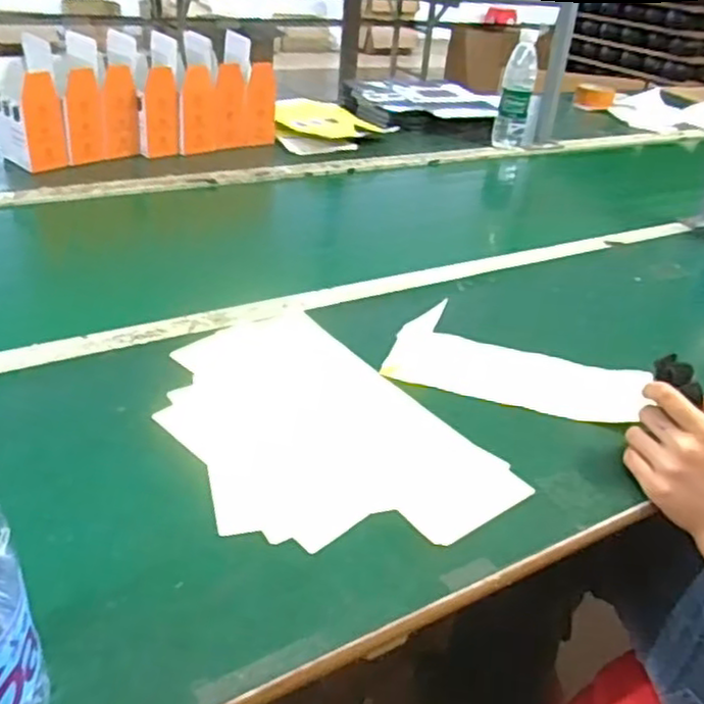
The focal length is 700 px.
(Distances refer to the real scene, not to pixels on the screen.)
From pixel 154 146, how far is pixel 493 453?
905mm

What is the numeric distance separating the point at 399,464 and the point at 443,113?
1.107 meters

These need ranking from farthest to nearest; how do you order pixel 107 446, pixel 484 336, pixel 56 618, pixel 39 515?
pixel 484 336
pixel 107 446
pixel 39 515
pixel 56 618

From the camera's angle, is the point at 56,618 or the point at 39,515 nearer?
the point at 56,618

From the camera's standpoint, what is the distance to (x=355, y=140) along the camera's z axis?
1.371 meters

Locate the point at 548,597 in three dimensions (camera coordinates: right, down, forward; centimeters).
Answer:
(30.3, 37.8, 107.8)

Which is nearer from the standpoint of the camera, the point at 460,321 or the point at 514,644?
the point at 460,321

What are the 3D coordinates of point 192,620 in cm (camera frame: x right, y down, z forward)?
(-10.2, 17.2, 44.8)

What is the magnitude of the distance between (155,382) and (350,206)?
0.903 m

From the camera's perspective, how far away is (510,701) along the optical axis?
3.572ft

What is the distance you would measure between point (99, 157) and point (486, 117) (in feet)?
2.608

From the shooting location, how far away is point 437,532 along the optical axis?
531 mm

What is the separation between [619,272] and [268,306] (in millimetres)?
507

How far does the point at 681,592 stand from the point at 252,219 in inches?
39.84

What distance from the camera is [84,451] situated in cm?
57.2

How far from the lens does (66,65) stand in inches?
43.07

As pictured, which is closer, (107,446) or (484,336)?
(107,446)

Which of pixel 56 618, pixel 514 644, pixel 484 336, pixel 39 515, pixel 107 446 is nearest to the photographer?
pixel 56 618

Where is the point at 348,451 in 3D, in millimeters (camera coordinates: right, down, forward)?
(-3, 86, 607)

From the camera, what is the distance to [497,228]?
1.593 m

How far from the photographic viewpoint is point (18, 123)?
43.85 inches

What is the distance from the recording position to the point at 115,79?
1.158m

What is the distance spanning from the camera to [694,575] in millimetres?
693
